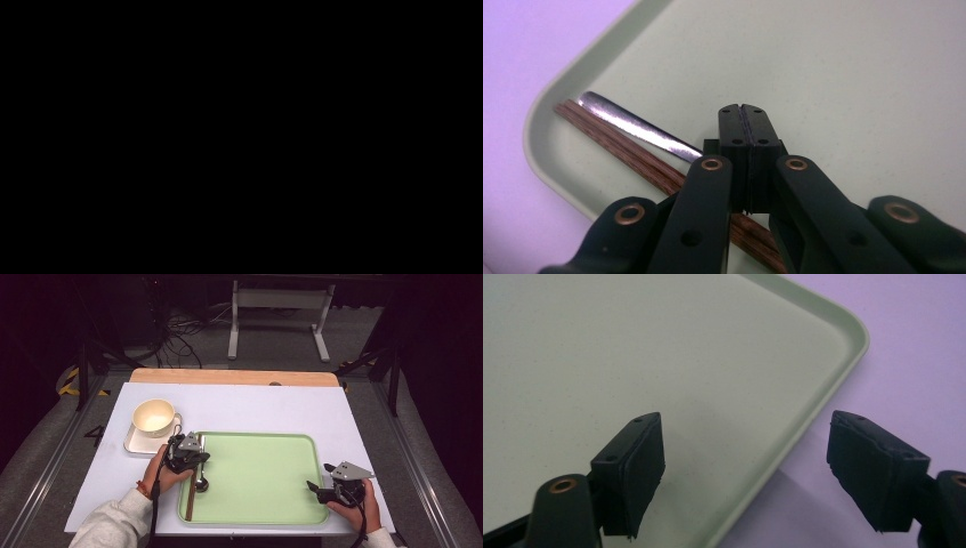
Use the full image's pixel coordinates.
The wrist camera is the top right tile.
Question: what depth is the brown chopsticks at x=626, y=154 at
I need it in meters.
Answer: 0.114 m

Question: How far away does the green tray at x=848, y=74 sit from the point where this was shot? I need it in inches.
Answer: 5.3 in

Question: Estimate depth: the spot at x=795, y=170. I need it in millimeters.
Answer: 73 mm

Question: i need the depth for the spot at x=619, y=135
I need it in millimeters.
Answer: 118 mm

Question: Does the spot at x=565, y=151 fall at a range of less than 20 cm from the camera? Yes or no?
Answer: yes

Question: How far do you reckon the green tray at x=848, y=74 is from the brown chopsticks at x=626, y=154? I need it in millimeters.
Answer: 123 mm

